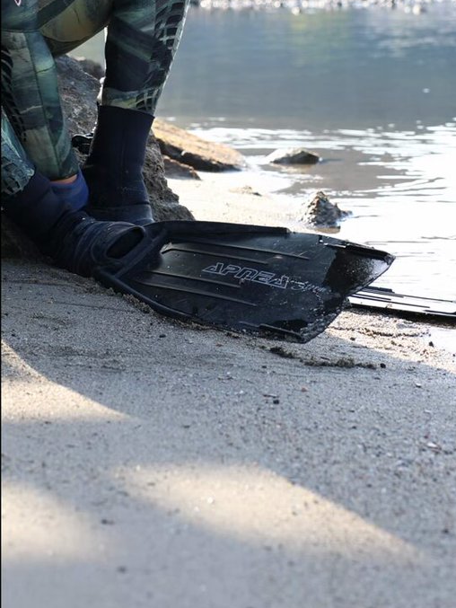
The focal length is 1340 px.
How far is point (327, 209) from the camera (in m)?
5.945
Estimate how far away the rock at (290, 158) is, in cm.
784.0
